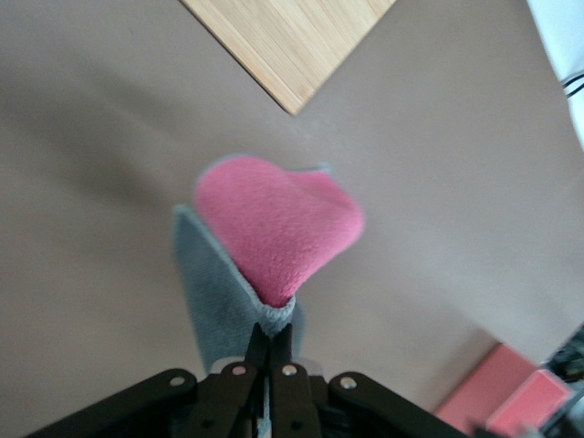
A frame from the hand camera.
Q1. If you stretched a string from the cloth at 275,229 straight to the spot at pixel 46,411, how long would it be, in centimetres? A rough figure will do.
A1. 55 centimeters.

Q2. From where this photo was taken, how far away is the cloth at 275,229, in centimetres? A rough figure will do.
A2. 14 centimeters.

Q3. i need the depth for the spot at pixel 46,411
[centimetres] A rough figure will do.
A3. 49 centimeters.

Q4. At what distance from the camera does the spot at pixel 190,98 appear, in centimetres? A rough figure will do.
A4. 39 centimeters.

